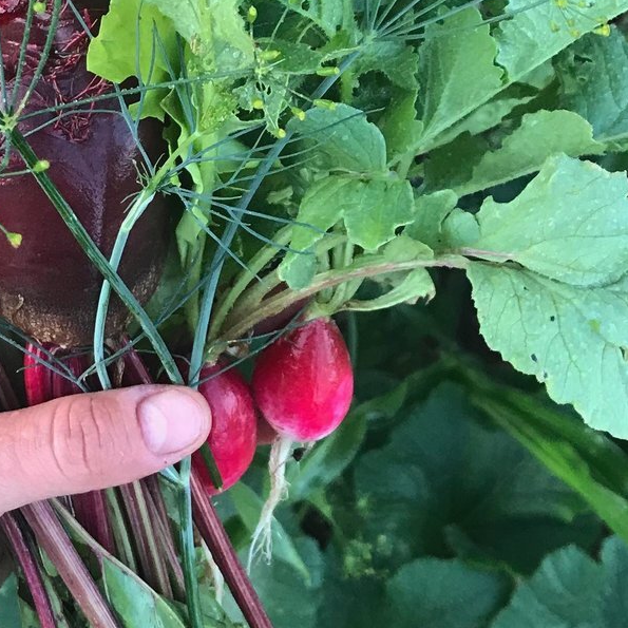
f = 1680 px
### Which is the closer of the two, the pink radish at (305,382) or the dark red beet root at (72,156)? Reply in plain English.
When the pink radish at (305,382) and the dark red beet root at (72,156) are compared by distance to the camera, the closer is the dark red beet root.

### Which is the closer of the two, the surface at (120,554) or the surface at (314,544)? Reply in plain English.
When the surface at (120,554) and the surface at (314,544) are compared by distance to the camera, the closer is the surface at (120,554).

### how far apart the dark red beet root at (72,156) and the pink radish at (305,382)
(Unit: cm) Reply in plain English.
Measured point to point, the dark red beet root at (72,156) and the pink radish at (305,382) are 11.2 centimeters apart.

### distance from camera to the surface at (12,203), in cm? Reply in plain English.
The surface at (12,203) sits 41.2 centimeters from the camera.

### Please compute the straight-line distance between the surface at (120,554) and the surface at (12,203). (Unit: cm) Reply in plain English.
The distance from the surface at (120,554) to the surface at (12,203) is 11.6 centimeters.

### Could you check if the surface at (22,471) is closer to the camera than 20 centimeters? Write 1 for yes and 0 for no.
0

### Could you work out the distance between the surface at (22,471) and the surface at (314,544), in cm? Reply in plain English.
Going straight from the surface at (22,471) to the surface at (314,544) covers 20.8 centimeters.

